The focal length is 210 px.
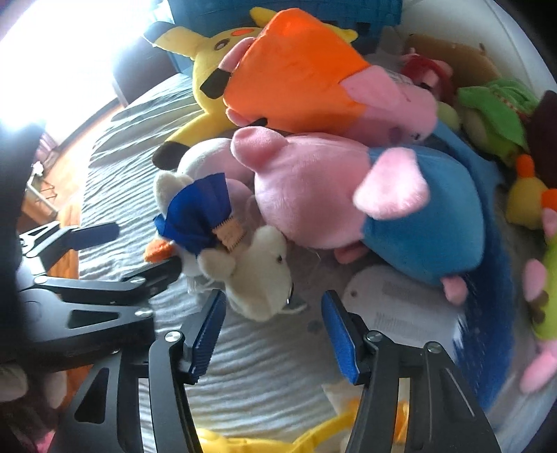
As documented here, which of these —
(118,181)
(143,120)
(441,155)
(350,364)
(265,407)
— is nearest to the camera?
(350,364)

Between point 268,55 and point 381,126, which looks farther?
point 381,126

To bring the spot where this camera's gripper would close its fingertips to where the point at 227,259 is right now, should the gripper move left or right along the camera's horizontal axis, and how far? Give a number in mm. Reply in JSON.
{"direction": "left", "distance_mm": 25}

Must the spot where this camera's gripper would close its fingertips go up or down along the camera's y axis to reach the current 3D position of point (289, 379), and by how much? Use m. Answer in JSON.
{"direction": "down", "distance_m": 0.065}

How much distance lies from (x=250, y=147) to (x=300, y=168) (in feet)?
0.118

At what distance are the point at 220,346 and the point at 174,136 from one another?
221 mm

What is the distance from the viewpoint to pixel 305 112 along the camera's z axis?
138 mm

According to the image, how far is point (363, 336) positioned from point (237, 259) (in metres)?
0.071

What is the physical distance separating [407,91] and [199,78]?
210 millimetres

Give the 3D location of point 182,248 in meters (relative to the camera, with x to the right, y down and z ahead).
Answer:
(-0.057, 0.007, 0.125)

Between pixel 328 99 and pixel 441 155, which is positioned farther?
pixel 328 99

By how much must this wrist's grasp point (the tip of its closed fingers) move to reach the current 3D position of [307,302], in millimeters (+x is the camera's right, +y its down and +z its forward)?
(24, 12, 23)

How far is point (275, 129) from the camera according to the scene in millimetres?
170

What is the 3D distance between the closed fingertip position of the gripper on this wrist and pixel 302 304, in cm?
3.3

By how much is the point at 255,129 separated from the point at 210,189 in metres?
0.053

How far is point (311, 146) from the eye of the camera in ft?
0.380

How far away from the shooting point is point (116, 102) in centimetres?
226.7

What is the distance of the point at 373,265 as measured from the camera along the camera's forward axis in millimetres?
141

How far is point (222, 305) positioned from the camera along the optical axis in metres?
0.109

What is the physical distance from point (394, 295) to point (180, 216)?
0.140m

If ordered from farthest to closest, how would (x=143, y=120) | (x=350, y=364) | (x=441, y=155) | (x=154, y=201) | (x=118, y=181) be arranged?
(x=143, y=120)
(x=118, y=181)
(x=154, y=201)
(x=441, y=155)
(x=350, y=364)

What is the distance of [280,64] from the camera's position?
108 millimetres

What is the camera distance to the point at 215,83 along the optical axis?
0.429 ft

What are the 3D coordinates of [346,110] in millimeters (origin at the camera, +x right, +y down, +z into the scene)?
(53, -92, 130)

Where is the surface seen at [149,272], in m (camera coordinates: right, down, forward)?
(-0.073, 0.021, 0.111)

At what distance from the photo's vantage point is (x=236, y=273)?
0.355 ft

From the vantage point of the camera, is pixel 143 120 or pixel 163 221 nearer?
pixel 163 221
